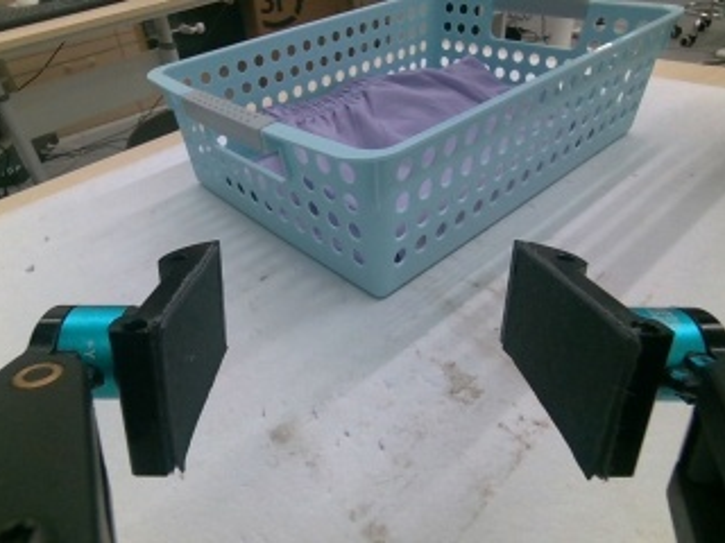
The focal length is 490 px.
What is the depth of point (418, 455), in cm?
18.1
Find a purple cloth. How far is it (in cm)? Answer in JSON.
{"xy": [408, 102], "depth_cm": 36.1}
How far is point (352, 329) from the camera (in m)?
0.235
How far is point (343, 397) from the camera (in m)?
0.206
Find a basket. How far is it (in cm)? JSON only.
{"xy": [408, 213], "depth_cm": 22.5}
